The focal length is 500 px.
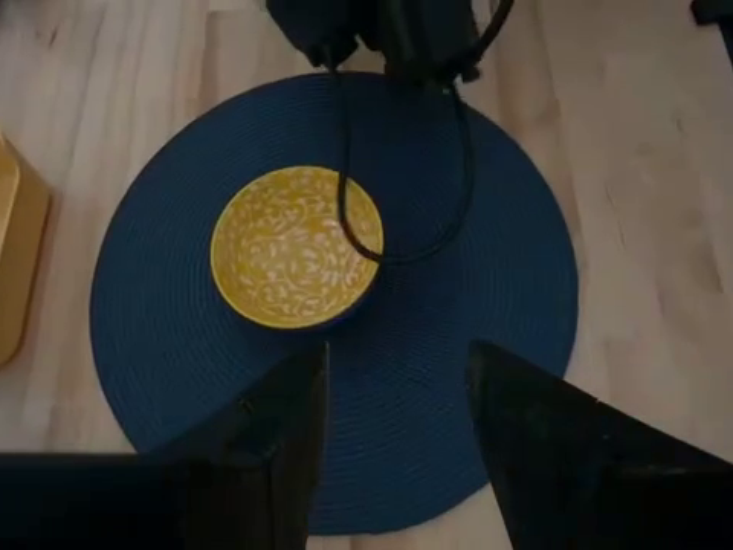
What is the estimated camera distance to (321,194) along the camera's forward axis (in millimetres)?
363

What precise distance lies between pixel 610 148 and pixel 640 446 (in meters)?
0.406

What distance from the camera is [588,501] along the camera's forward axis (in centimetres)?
6.2

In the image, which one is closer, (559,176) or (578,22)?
(559,176)

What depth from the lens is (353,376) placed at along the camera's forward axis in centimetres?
36.0

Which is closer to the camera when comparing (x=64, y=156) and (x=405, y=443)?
(x=405, y=443)

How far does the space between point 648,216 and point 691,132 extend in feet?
0.291

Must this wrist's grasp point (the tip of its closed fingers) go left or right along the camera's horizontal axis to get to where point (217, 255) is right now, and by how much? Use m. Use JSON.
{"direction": "left", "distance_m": 0.113}

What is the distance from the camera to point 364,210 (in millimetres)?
349

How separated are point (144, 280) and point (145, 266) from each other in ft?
0.039

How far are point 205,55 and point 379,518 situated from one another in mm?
438

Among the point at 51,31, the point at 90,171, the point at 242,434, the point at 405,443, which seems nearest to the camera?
the point at 242,434

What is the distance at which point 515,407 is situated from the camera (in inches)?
3.18

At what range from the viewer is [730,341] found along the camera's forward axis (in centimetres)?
35.1

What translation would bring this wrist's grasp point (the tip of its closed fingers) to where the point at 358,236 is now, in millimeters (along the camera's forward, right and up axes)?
(238, -15, 47)

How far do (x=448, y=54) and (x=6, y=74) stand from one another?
1.545 ft

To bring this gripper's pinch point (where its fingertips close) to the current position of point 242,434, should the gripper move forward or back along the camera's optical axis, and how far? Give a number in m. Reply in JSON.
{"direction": "back", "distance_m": 0.046}

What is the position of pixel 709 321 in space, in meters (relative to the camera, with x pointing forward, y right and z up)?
(0.357, 0.248, -0.034)

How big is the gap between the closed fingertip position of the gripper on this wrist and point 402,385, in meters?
0.253

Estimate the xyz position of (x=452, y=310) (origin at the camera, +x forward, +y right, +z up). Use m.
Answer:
(0.371, 0.064, -0.027)

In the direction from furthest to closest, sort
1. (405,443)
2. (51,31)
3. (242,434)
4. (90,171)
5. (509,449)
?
(51,31)
(90,171)
(405,443)
(509,449)
(242,434)

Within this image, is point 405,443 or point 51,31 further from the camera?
point 51,31

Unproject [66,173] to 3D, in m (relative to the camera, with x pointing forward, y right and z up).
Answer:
(0.447, -0.275, 0.093)

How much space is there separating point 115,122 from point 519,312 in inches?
15.78

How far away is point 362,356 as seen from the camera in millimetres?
364

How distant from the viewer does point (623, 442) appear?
63 mm

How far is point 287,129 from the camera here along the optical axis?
43.7 centimetres
